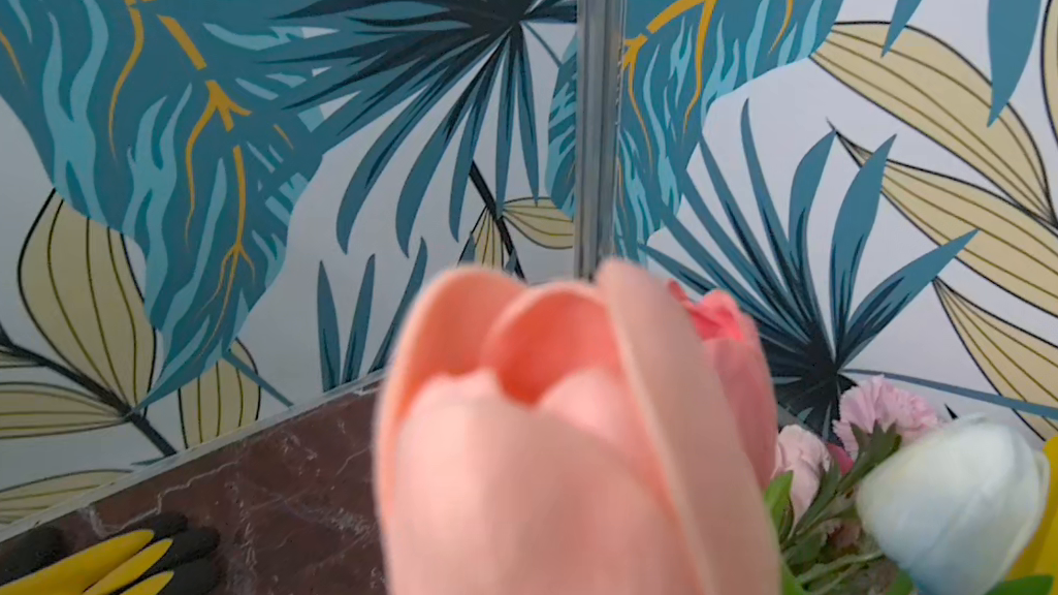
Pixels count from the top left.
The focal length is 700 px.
A vertical line starts at the photo's centre and slides sideways. To reach a side edge without ever crossing the bloom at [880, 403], which way should it slide, left or right?

left

After spinning the image half a turn, is the bloom on the left-hand side?

yes

